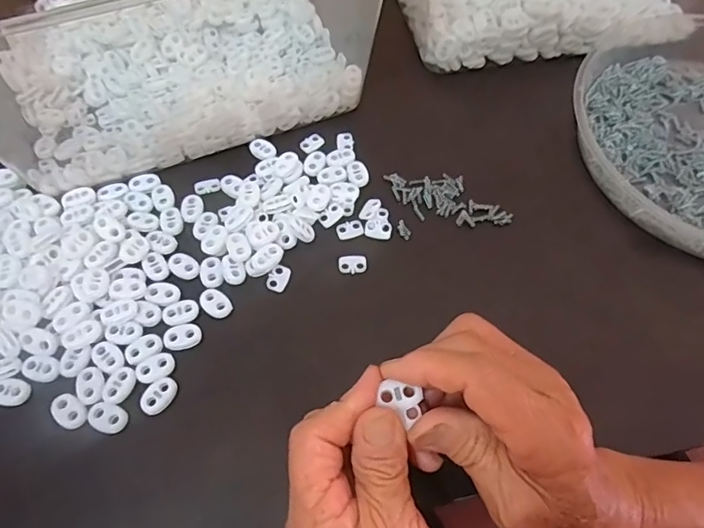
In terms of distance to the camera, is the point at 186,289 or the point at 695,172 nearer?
the point at 186,289

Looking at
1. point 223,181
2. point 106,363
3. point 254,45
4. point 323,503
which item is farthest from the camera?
point 254,45

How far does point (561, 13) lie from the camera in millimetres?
412

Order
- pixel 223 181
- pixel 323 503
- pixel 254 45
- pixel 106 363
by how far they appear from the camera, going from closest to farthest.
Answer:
1. pixel 323 503
2. pixel 106 363
3. pixel 223 181
4. pixel 254 45

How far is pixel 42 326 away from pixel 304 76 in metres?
0.27

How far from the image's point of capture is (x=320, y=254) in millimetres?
346

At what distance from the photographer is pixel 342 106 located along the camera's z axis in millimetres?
408

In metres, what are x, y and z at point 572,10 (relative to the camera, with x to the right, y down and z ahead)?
(0.182, -0.210, 0.415)

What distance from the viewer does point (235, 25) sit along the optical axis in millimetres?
448

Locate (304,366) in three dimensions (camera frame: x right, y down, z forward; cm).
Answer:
(-3.0, 6.4, 31.5)

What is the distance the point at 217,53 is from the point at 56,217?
0.20 m

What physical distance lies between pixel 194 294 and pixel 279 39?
9.97 inches

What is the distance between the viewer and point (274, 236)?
0.34 metres

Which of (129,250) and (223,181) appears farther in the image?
(223,181)

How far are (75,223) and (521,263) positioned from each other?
307 mm

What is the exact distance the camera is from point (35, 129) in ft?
1.29

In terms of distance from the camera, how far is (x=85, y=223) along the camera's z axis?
343mm

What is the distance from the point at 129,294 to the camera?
1.050 feet

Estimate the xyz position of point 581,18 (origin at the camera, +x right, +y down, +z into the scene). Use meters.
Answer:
(0.190, -0.203, 0.416)

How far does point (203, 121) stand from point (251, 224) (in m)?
0.09

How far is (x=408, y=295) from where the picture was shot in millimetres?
340

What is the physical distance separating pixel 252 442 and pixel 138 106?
276mm
